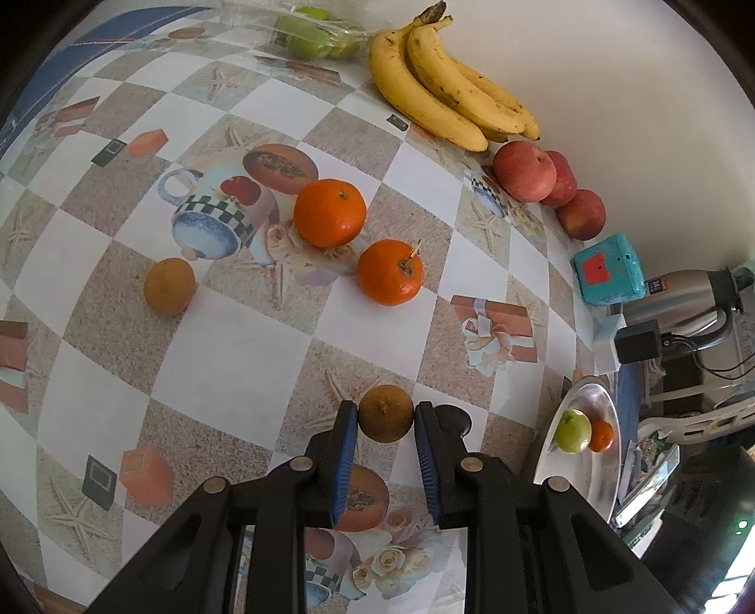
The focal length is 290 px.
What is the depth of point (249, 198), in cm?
14.6
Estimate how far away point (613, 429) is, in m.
0.256
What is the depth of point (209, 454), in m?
0.110
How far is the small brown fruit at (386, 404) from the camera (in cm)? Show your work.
True span ~ 2.6 cm
Endpoints: (386, 384), (386, 443)
Apparent span = 443 - 384 = 59 px
Distance = focal length * true span / apparent span = 290 * 2.6 / 59 = 12.8 cm
